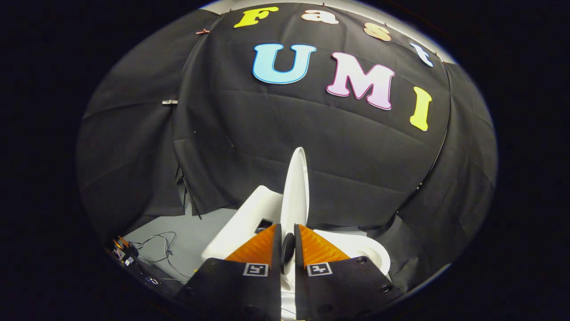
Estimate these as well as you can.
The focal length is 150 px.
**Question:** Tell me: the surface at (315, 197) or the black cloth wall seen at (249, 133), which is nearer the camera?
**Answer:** the black cloth wall seen at (249, 133)

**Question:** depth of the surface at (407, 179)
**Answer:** 72.9 centimeters

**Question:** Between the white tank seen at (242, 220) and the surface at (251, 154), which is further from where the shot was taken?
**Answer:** the surface at (251, 154)

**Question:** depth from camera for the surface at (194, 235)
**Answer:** 75.6 centimeters

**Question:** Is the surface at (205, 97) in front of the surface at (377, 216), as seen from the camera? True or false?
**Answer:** true

